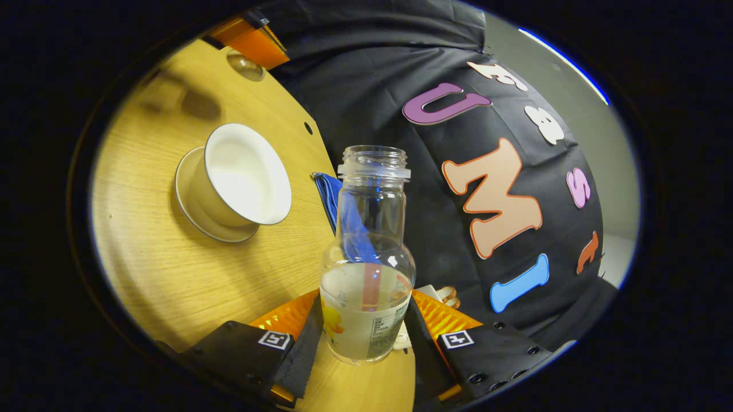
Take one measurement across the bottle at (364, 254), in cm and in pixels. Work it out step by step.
Physical size ≈ 5.3 cm
Endpoints: (324, 252), (412, 258)
Size in pixels = √((412 - 324)² + (258 - 252)²) = 88 px
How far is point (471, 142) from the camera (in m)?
0.534
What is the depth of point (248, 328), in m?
0.060
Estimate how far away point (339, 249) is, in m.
0.098
